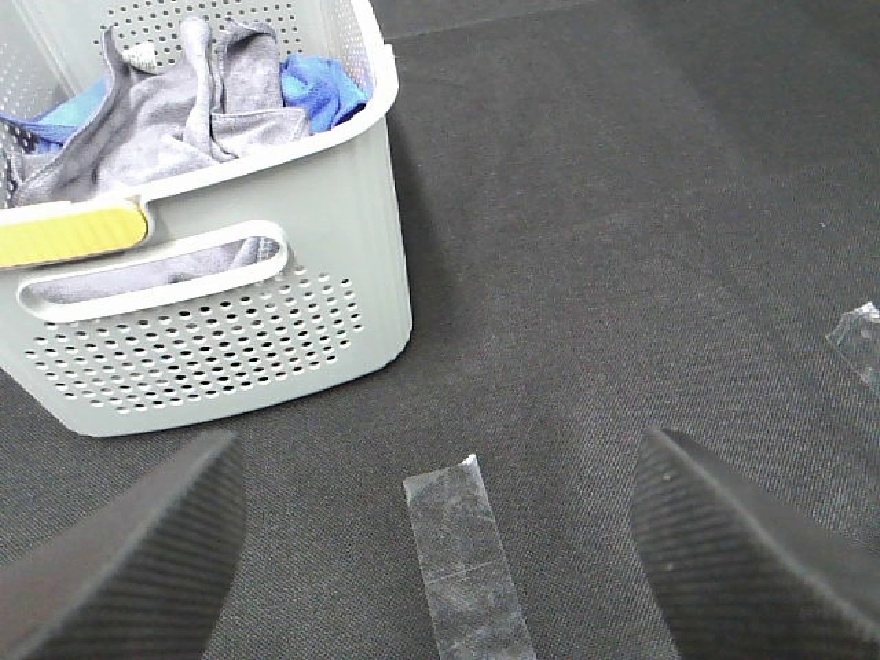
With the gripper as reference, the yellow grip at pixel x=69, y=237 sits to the left.
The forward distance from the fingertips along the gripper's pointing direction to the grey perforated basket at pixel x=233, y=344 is 9.1 inches.
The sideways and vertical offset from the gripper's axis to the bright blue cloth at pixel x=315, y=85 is 3.3 inches left and 1.6 inches up.
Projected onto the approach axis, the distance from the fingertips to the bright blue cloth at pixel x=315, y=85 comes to 16.5 inches.
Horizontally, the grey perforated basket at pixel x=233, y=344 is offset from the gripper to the left.
